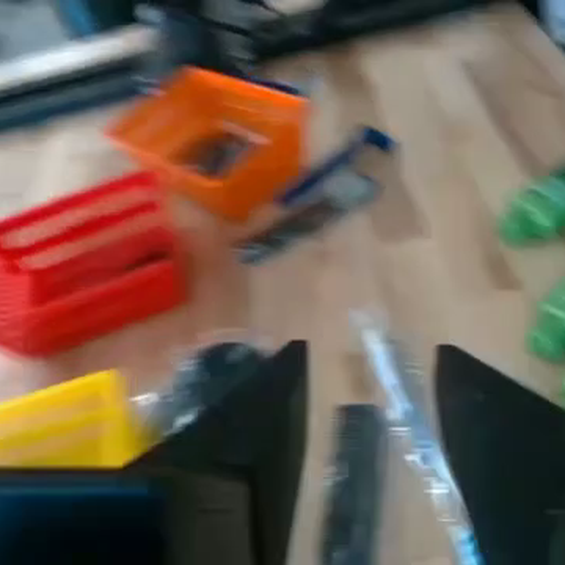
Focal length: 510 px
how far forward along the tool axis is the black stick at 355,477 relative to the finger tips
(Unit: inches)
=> about 5.7 in
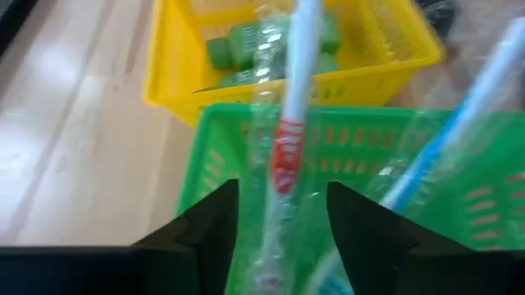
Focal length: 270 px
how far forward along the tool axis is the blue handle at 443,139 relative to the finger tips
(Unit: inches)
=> about 0.4 in
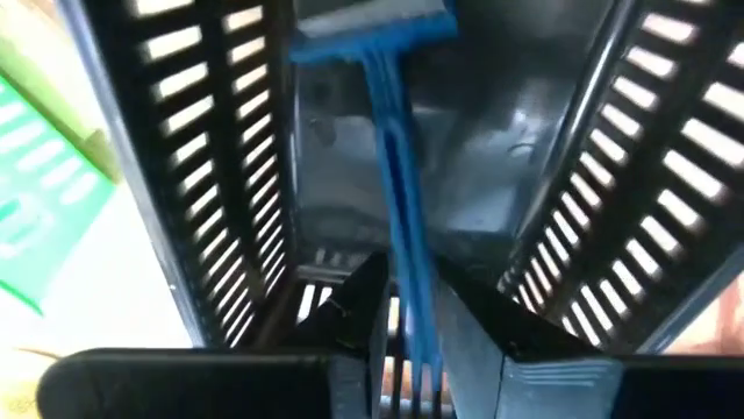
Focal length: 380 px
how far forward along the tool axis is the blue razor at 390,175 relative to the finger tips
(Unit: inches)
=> about 0.3 in
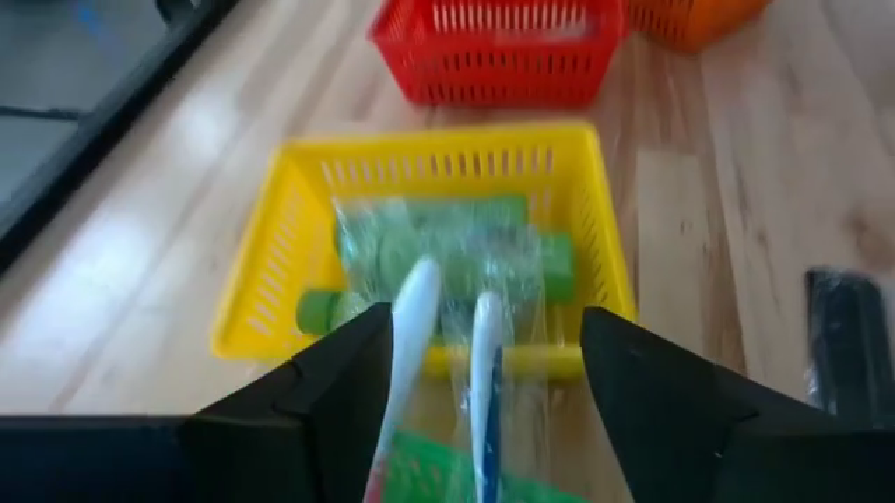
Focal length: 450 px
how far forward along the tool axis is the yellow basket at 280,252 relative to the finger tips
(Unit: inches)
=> about 4.0 in
